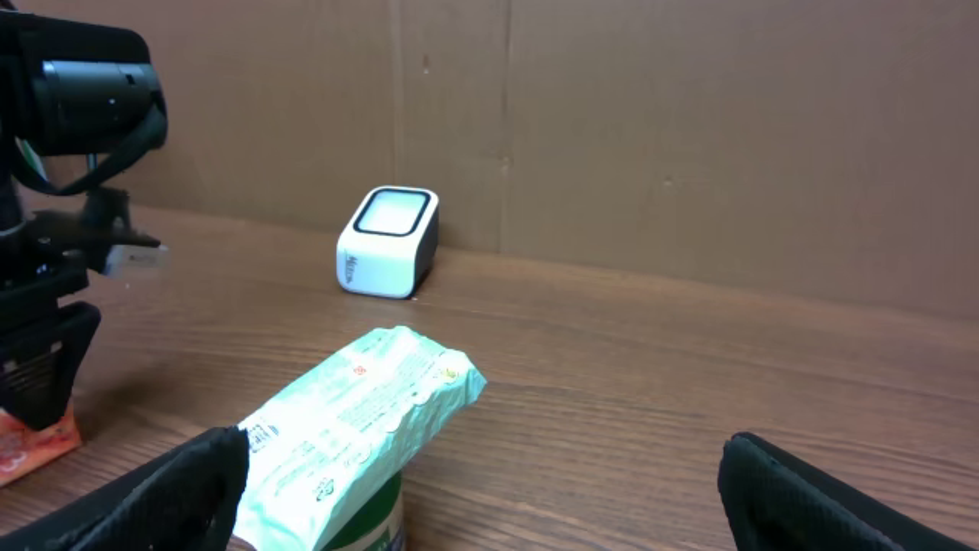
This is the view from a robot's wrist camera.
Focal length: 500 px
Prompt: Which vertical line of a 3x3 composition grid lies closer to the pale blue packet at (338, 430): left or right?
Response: Left

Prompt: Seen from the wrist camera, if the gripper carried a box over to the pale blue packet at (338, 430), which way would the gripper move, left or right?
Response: Left

